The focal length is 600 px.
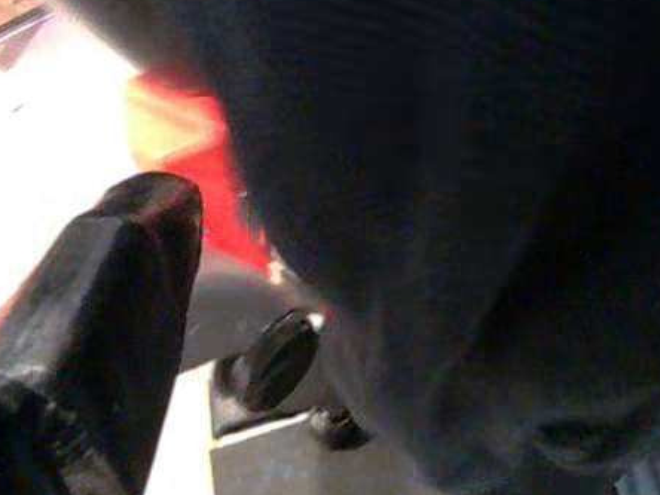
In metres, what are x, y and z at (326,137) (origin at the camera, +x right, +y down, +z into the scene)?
(0.000, -0.010, 0.056)

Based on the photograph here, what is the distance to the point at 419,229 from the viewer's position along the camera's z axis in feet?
0.203

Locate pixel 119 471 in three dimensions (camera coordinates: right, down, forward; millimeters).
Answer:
(-22, 24, 66)

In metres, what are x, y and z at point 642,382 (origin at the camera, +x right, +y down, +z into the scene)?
(0.034, 0.014, 0.063)

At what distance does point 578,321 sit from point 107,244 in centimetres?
5.3

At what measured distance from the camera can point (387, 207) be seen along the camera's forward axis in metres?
0.060

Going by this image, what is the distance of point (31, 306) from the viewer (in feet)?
0.209

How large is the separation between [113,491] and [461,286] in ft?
0.139

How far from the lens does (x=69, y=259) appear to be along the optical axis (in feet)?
0.227

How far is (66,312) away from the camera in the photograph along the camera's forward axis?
0.062 m

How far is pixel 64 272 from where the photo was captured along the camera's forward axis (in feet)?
0.219

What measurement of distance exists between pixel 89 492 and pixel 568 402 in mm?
50

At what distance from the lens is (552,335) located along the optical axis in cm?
6.4

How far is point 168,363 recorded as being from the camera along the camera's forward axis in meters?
0.077

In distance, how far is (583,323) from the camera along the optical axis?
0.204 feet

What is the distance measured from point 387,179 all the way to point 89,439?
1.55 inches

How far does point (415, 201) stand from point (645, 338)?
0.028 meters
